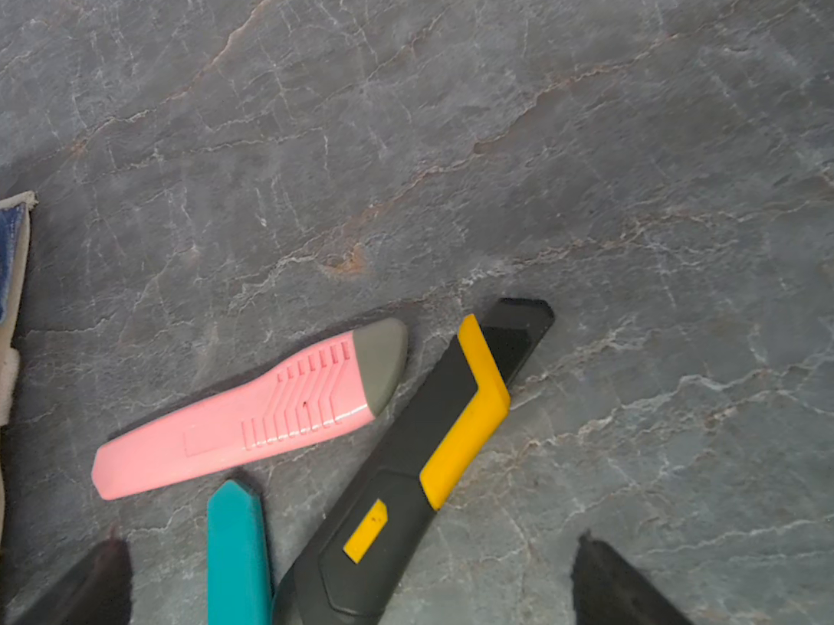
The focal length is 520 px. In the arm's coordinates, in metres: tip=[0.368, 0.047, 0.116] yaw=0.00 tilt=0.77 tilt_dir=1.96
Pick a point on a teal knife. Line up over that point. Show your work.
Teal knife: at (238, 600)
Where the gripper would land: (440, 504)
Error right in the picture ~ -0.078 m
Error up in the picture ~ -0.038 m
Picture right, in the arm's axes = (cos(yaw), sin(yaw)) = (cos(0.00), sin(0.00)) = (1.000, 0.000)
Picture up, in the arm's axes = (-sin(yaw), cos(yaw)) = (0.000, 1.000)
Move = error right * picture right + error up * picture up = -0.078 * (1.000, 0.000) + (-0.038) * (0.000, 1.000) = (-0.078, -0.038) m
Goal = tip + move = (0.368, 0.047) + (-0.078, -0.038) = (0.290, 0.009) m
Length of the move = sqrt((-0.078)**2 + (-0.038)**2) = 0.087 m
Lined up before the move (within 0.02 m)? 0.087 >= 0.02, so no
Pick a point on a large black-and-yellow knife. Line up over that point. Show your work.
Large black-and-yellow knife: at (397, 513)
Where the gripper would land: (440, 504)
Error right in the picture ~ -0.014 m
Error up in the picture ~ -0.004 m
Picture right, in the arm's axes = (cos(yaw), sin(yaw)) = (cos(0.00), sin(0.00)) = (1.000, 0.000)
Picture up, in the arm's axes = (-sin(yaw), cos(yaw)) = (0.000, 1.000)
Move = error right * picture right + error up * picture up = -0.014 * (1.000, 0.000) + (-0.004) * (0.000, 1.000) = (-0.014, -0.004) m
Goal = tip + move = (0.368, 0.047) + (-0.014, -0.004) = (0.354, 0.043) m
Length of the move = sqrt((-0.014)**2 + (-0.004)**2) = 0.015 m
Lined up before the move (within 0.02 m)? 0.015 < 0.02, so yes
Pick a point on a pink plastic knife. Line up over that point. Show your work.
Pink plastic knife: at (245, 417)
Where the gripper would land: (440, 504)
Error right in the picture ~ -0.078 m
Error up in the picture ~ 0.026 m
Picture right, in the arm's axes = (cos(yaw), sin(yaw)) = (cos(0.00), sin(0.00)) = (1.000, 0.000)
Picture up, in the arm's axes = (-sin(yaw), cos(yaw)) = (0.000, 1.000)
Move = error right * picture right + error up * picture up = -0.078 * (1.000, 0.000) + 0.026 * (0.000, 1.000) = (-0.078, 0.026) m
Goal = tip + move = (0.368, 0.047) + (-0.078, 0.026) = (0.290, 0.073) m
Length of the move = sqrt((-0.078)**2 + 0.026**2) = 0.082 m
Lined up before the move (within 0.02 m)? 0.082 >= 0.02, so no
